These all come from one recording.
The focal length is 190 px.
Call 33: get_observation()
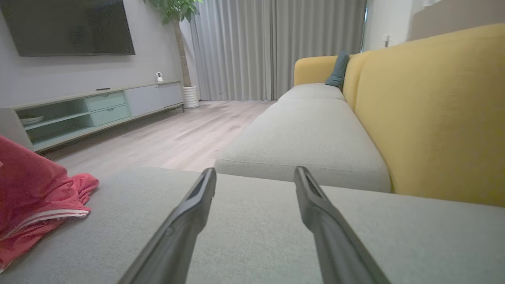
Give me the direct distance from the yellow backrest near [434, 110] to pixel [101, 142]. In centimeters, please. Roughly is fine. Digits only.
261
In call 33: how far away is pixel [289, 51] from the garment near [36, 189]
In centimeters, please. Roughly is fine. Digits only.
371
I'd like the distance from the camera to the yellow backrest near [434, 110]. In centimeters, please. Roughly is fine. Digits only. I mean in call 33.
40
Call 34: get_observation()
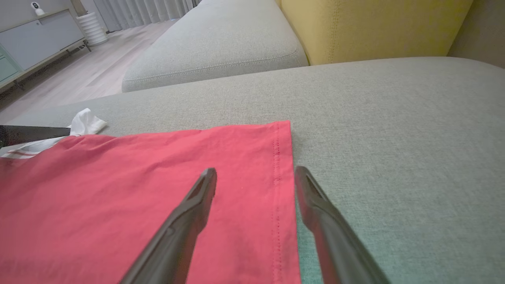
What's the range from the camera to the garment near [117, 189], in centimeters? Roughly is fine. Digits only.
19
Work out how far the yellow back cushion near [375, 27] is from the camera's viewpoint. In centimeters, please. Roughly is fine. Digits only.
39
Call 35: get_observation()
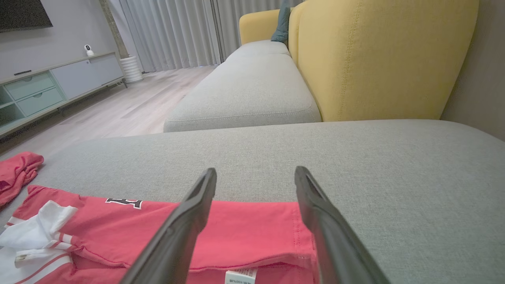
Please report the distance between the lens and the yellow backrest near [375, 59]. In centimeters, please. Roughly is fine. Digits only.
46
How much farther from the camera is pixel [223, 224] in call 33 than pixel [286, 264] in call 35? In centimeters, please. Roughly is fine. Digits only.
13
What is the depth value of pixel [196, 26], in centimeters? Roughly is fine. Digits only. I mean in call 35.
327
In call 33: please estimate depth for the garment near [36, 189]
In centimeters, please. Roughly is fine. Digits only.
35
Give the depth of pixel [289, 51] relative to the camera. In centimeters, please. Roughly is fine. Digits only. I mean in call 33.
335
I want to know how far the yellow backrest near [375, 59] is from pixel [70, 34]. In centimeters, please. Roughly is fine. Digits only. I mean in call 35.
350
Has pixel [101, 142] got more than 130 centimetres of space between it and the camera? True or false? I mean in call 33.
True
